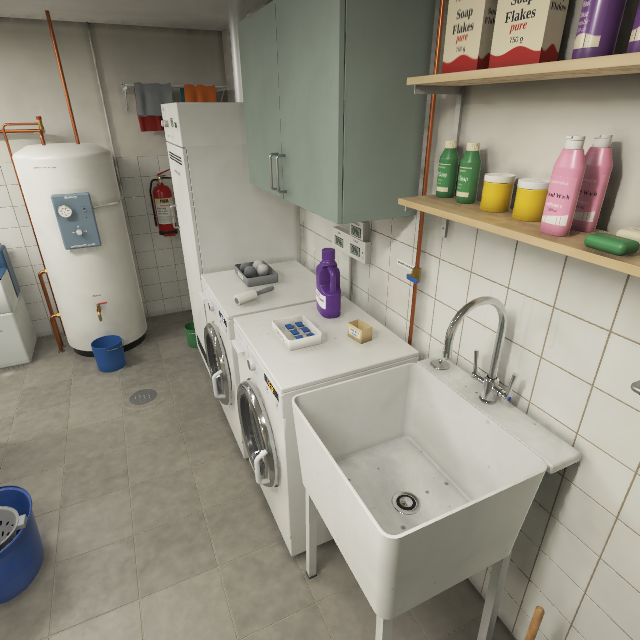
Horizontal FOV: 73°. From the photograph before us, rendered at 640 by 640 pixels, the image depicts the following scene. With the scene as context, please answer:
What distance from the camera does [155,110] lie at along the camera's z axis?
293.6 centimetres

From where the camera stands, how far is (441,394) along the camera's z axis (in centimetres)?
141.5

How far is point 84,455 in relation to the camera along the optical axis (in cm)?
231.2

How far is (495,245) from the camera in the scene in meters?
1.241

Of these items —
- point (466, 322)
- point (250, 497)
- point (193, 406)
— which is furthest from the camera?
point (193, 406)

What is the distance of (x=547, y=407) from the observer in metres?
1.186

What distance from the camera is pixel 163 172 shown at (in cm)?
334.7

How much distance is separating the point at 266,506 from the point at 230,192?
5.267 feet

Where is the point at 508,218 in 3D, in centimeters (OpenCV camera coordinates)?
(46.3, -24.9, 105.3)

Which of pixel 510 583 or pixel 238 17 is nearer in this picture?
pixel 510 583

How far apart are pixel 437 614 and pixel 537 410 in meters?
0.913

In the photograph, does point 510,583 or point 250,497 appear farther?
point 250,497

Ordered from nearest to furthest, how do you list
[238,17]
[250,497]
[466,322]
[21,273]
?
[466,322]
[250,497]
[238,17]
[21,273]

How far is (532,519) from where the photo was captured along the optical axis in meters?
1.317

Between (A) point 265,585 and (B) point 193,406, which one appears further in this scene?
(B) point 193,406

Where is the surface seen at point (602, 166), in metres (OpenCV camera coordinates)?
(0.571, -0.311, 0.868)

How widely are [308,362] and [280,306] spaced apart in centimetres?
51.6

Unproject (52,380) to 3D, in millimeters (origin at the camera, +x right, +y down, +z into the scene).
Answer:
(-1846, 418, 2961)

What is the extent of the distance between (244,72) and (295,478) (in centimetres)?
178.3

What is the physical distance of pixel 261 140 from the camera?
76.32 inches

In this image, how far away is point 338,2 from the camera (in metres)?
1.163

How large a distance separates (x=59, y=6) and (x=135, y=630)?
124.06 inches

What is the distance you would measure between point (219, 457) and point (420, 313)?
53.57 inches
